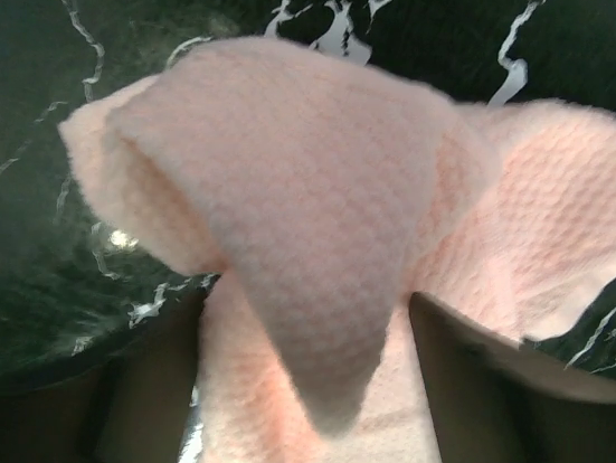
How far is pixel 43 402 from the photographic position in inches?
2.31

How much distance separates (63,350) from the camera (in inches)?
6.88

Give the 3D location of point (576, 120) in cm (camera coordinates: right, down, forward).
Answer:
(8.8, -3.6, 14.1)

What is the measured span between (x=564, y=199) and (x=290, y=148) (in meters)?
0.095

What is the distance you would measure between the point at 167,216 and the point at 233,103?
3.8cm

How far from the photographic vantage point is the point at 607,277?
0.155 metres

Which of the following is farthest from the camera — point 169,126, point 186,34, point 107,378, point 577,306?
point 577,306

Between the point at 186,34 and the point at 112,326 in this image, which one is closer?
the point at 186,34

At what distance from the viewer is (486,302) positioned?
147 mm

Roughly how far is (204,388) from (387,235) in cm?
7.1

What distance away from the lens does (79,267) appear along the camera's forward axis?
0.529 feet

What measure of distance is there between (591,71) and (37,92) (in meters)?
0.179

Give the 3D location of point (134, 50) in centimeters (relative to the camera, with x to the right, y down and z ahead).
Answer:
(-5.3, -5.6, 13.5)

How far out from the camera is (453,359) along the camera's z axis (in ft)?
0.312

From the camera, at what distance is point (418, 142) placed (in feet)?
0.406

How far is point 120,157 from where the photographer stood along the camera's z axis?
120 mm

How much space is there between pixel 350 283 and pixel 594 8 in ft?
0.380

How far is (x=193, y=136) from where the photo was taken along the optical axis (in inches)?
4.40

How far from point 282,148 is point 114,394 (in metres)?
0.070

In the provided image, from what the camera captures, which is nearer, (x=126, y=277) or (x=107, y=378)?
(x=107, y=378)

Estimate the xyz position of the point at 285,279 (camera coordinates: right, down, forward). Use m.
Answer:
(-0.006, 0.012, 0.114)

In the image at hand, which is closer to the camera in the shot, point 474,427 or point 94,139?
point 474,427

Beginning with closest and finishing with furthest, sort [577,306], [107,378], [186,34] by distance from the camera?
[107,378], [186,34], [577,306]
